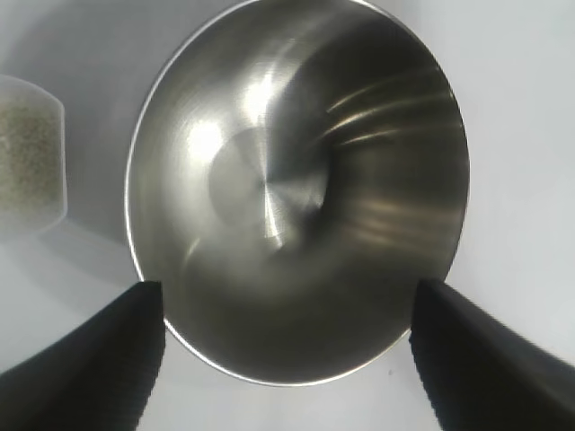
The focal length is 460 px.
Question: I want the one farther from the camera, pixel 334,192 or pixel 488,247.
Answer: pixel 488,247

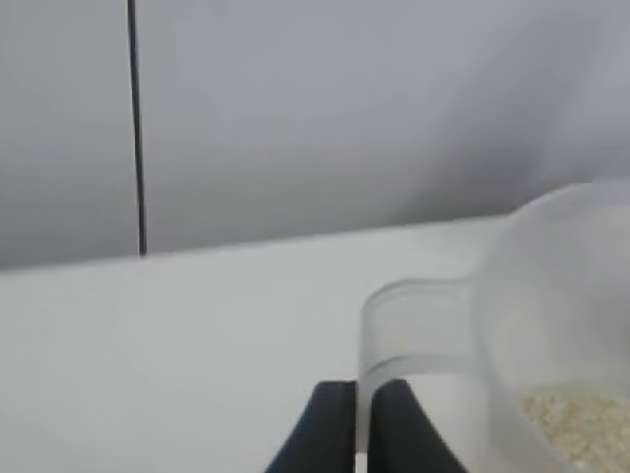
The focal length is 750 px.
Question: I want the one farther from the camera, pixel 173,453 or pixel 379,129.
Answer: pixel 379,129

